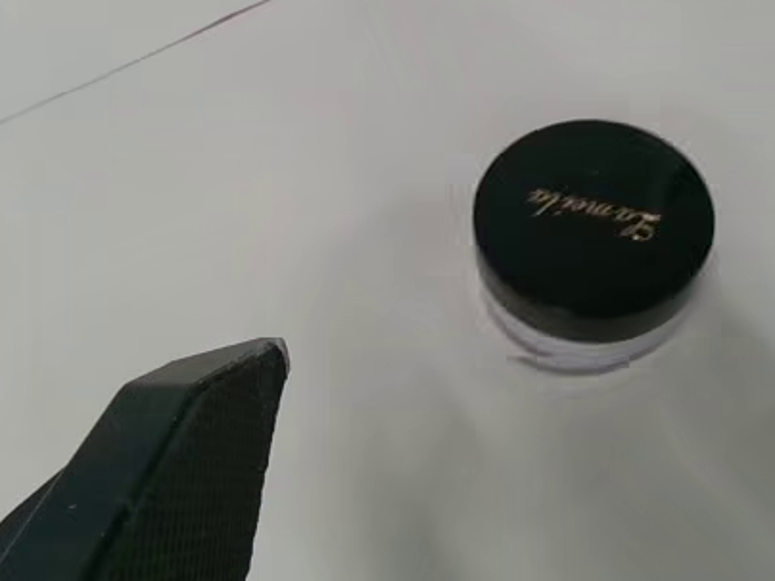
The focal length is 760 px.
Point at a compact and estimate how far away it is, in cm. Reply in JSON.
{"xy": [593, 209], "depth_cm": 16.0}
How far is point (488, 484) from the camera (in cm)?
16.1
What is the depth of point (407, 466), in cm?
16.3
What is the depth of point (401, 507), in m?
0.159
